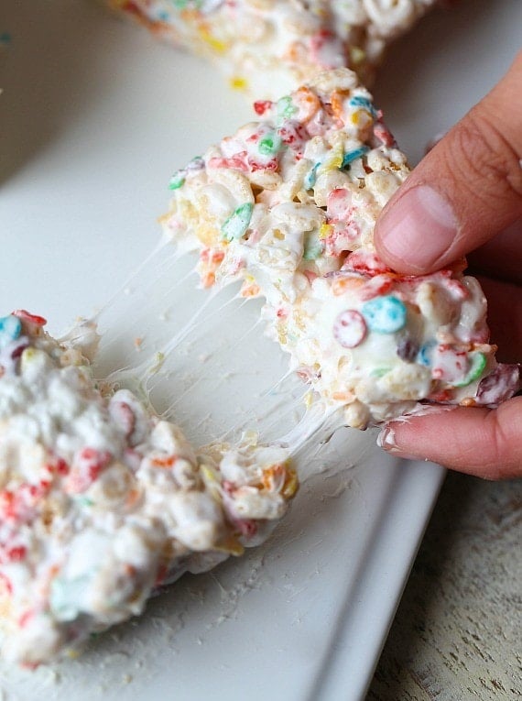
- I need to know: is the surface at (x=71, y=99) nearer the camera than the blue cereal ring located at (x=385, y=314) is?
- No.
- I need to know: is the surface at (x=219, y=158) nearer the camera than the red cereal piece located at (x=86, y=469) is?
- No.
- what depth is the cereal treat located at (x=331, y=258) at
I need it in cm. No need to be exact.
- About 28cm.
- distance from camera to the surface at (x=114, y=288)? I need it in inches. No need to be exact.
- About 12in.
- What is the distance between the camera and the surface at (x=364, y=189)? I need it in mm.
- About 285mm.
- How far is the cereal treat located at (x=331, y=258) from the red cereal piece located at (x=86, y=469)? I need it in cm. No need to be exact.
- About 7cm.
